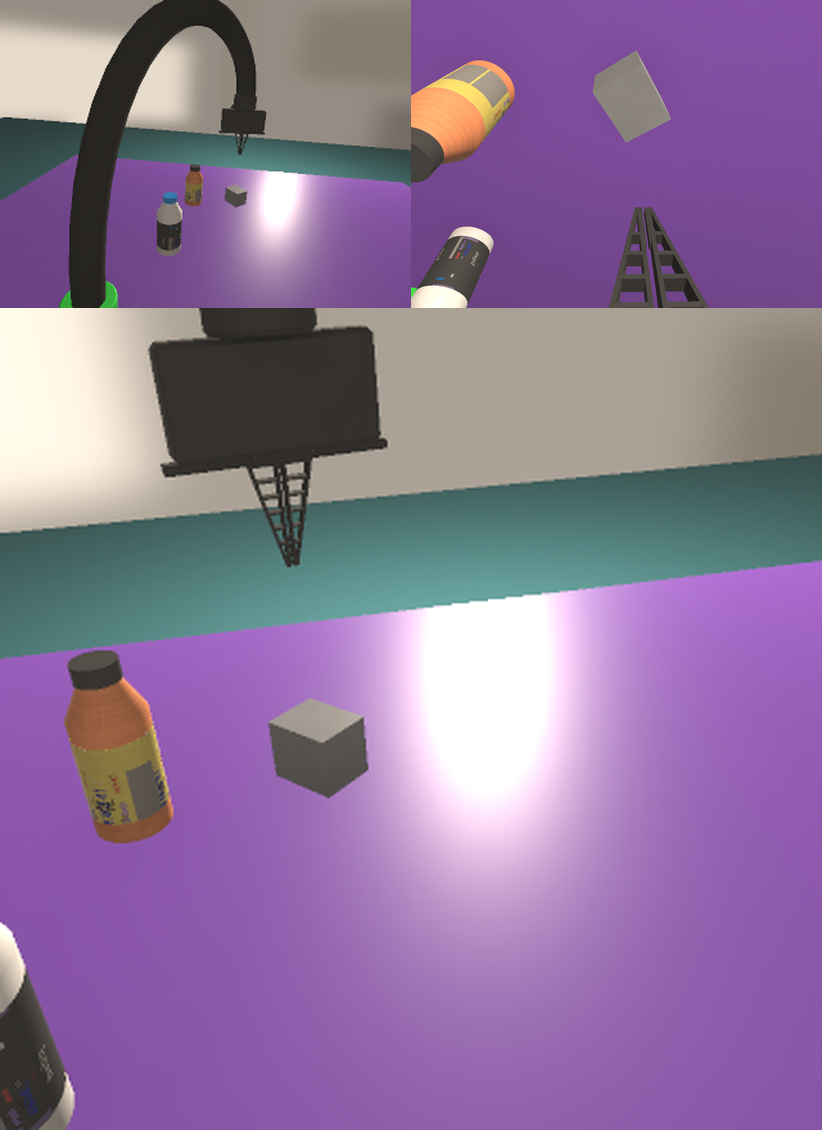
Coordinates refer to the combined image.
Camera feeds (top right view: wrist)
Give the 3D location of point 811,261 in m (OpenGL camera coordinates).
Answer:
(0.293, -0.162, -0.405)

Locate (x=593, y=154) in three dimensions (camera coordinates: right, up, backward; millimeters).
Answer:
(-25, 0, -293)

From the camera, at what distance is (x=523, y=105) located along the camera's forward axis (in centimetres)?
26.0

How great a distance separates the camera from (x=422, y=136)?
0.494 feet

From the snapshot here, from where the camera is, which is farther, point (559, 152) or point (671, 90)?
point (559, 152)

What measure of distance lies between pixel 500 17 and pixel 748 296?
1.731ft

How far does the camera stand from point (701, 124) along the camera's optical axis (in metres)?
0.276

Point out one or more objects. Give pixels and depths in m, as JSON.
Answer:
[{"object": "bottle", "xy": [457, 115], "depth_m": 0.170}, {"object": "block", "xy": [630, 97], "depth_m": 0.211}]

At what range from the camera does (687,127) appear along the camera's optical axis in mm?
277

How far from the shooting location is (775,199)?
0.334 m

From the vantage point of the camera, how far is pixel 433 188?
313 mm

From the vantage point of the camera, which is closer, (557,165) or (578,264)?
(557,165)

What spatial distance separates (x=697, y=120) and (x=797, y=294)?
39.3 cm

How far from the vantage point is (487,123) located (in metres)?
0.196

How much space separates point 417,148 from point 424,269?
35.0cm

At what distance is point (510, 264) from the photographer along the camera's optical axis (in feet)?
1.290

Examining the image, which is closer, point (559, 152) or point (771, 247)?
point (559, 152)

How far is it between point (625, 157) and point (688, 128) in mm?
73
